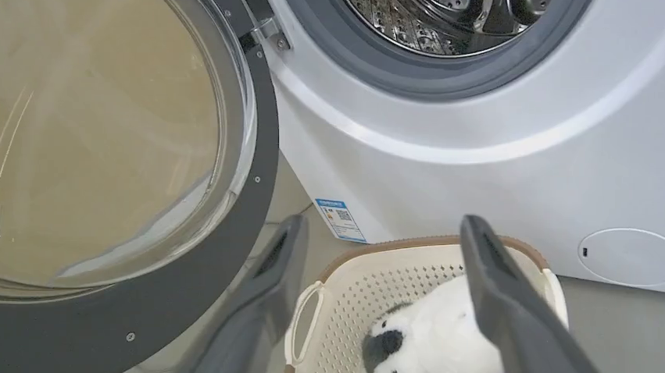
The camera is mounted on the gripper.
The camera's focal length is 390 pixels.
**Can you measure the washing machine at (621, 123) to pixel (517, 8)?
A) 435 mm
B) 255 mm
C) 150 mm**
A

**Give the depth of the washing machine at (621, 123) relative to the camera.
A) 326 mm
B) 626 mm**
A

**Is pixel (402, 230) nearer than 1000 mm to the camera or not?
A) Yes
B) No**
A

**Estimate the distance that separates pixel (572, 280) and pixel (566, 107).
A) 86 mm
B) 299 mm
C) 160 mm**
B

**What's the front-to-back distance from pixel (566, 107) to pixel (572, 280), relative to the camera?
A) 162 mm
B) 109 mm**
A

**Tell me the distance from the viewpoint to pixel (614, 128).
A) 333 mm
B) 164 mm**
A

**Is pixel (513, 177) further away from the camera than pixel (454, 275)?
A) No
B) Yes**
A

